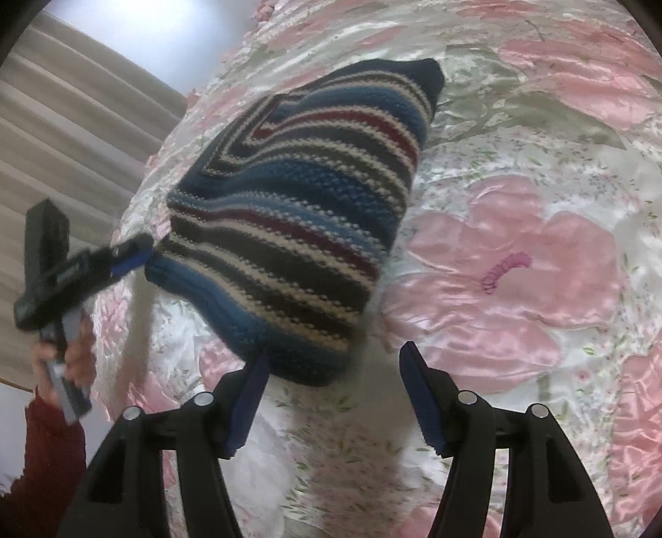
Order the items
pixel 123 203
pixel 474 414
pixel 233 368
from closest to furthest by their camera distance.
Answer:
1. pixel 474 414
2. pixel 233 368
3. pixel 123 203

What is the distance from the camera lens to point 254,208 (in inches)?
6.57

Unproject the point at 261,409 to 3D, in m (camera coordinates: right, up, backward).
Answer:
(-0.057, -0.114, -0.189)

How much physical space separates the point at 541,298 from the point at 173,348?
1.202 feet

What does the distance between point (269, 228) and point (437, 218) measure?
0.12 m

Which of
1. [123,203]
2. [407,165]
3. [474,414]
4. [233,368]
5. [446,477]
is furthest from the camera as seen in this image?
[123,203]

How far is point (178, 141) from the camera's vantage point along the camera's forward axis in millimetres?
540

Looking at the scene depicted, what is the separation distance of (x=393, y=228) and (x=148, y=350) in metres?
0.36

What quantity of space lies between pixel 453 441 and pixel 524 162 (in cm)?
21.5

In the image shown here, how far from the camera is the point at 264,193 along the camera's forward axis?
0.548 feet

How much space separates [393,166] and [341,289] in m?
0.09

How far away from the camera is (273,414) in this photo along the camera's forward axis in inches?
7.21

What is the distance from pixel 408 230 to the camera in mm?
193

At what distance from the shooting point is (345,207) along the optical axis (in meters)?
0.15

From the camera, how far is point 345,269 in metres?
0.15

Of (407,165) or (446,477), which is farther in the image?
(407,165)

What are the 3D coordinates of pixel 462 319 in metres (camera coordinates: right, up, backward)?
(0.085, -0.032, -0.154)

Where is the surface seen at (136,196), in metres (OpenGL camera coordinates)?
(-0.526, 0.201, -0.555)

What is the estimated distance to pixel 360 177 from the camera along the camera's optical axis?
152 mm

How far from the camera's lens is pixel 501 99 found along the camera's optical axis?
0.18 metres

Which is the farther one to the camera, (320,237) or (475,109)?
(475,109)

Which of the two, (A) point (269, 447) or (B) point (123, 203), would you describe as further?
(B) point (123, 203)

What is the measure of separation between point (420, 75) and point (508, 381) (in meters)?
0.24
